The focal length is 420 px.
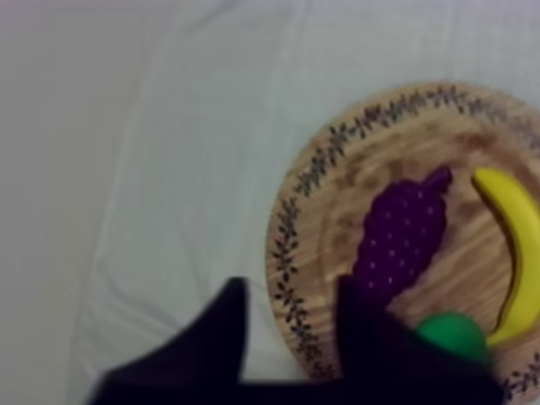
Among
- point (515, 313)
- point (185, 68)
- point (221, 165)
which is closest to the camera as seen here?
point (515, 313)

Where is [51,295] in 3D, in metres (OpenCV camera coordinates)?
(-0.285, 0.120, 0.479)

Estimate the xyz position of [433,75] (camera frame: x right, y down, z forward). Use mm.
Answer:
(163, -127, 380)

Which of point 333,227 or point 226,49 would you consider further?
point 226,49

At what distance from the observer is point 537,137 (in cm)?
31.8

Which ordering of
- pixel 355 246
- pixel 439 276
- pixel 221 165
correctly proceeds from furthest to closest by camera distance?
pixel 221 165 > pixel 355 246 > pixel 439 276

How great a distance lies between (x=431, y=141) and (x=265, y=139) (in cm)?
17.6

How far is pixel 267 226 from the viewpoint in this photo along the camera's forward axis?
0.415 m

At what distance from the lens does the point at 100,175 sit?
518 mm

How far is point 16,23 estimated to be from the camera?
355mm

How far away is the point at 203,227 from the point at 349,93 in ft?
0.708

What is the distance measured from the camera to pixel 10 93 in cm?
37.6

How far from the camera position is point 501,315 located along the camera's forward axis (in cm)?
31.0

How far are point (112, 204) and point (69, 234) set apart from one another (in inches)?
2.82

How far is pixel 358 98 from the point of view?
41.0cm

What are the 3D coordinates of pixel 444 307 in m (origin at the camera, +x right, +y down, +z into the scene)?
(0.155, 0.094, 0.340)

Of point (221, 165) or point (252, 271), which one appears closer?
point (252, 271)

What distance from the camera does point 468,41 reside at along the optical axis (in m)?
0.369

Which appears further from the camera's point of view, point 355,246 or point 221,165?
point 221,165

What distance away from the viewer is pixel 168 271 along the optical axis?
47.2 cm

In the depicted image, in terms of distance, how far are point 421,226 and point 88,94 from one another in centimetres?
40.6

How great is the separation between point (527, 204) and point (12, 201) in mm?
517

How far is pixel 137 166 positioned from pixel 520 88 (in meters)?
0.454
